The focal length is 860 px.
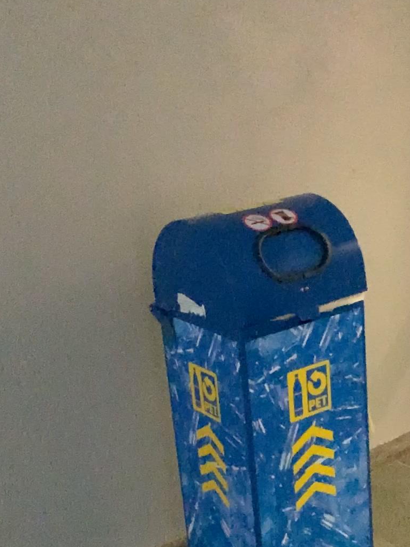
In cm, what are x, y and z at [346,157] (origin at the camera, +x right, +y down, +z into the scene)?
(44, -36, 269)

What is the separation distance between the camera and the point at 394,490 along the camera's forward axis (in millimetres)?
2793

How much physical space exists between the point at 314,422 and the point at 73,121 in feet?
3.06

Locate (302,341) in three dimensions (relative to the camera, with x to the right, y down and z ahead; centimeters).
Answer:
(22, 16, 193)

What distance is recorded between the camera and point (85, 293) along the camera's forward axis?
7.32 feet

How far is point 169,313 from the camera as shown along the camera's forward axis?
6.73 ft

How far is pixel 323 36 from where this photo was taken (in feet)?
8.39

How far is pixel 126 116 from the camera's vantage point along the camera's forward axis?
223cm

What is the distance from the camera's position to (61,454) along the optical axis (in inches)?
88.9

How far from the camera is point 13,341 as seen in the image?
2129 millimetres

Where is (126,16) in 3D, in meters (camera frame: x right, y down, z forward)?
(-0.19, -0.63, 2.18)

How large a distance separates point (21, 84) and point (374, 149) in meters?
1.20

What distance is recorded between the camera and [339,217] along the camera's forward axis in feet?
6.78

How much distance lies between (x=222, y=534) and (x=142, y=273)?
72cm

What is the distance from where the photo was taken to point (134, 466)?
2392 mm
